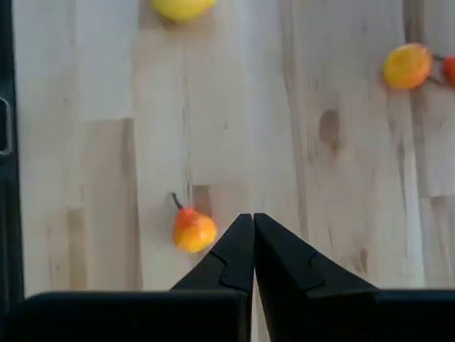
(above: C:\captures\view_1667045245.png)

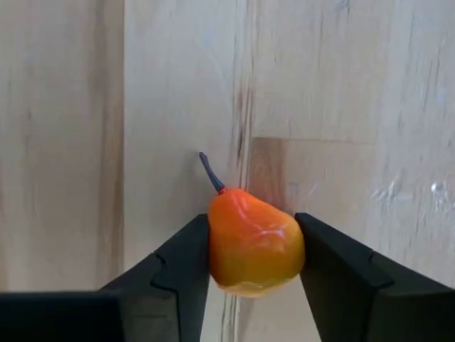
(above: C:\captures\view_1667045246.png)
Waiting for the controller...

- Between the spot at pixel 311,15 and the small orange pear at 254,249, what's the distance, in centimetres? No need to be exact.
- My estimate is 8 cm.
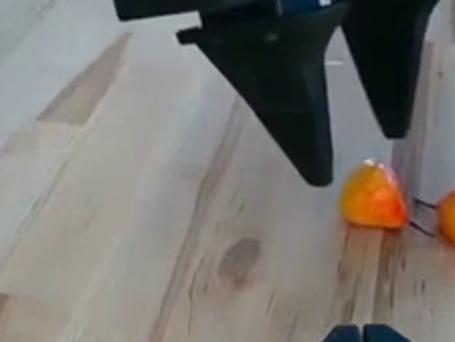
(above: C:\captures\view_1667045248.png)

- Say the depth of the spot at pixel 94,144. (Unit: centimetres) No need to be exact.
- Roughly 39 cm from the viewpoint.
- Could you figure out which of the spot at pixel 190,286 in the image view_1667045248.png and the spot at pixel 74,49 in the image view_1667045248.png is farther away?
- The farther one is the spot at pixel 74,49 in the image view_1667045248.png.
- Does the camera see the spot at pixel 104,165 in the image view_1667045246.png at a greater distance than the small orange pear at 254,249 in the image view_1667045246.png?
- Yes
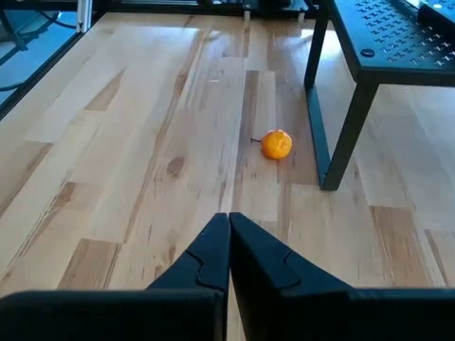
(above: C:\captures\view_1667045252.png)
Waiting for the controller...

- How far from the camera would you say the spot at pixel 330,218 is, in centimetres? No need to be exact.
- The spot at pixel 330,218 sits about 29 cm away.
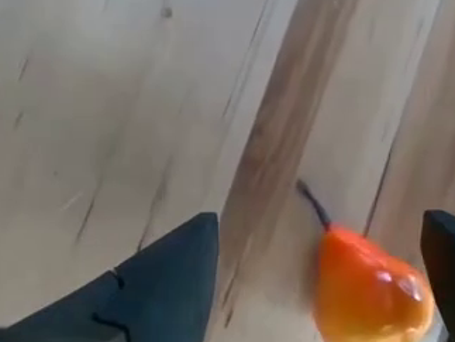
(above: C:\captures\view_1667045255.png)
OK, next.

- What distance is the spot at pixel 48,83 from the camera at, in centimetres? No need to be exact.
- I'd say 10 cm.
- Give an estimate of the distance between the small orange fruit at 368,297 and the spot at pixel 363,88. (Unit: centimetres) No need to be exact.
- That's roughly 6 cm.
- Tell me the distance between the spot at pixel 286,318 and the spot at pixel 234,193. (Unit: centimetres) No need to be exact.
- They're about 4 cm apart.
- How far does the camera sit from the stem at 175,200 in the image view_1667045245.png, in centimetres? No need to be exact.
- The depth is 24 cm.
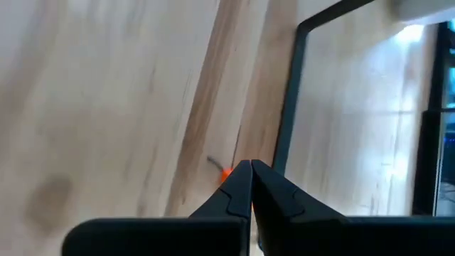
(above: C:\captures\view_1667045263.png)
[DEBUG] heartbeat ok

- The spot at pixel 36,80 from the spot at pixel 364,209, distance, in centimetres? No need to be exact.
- Close to 34 cm.
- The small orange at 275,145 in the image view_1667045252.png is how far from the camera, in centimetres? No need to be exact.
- Roughly 33 cm.
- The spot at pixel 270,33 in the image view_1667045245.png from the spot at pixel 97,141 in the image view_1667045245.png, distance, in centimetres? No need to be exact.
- They're about 16 cm apart.
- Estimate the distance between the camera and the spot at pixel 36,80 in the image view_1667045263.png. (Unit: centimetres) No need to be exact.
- It's roughly 12 cm from the lens.
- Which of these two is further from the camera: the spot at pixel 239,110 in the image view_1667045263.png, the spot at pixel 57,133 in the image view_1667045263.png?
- I'd go with the spot at pixel 239,110 in the image view_1667045263.png.
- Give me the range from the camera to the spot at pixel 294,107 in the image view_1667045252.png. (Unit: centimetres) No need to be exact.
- Depth: 42 cm.
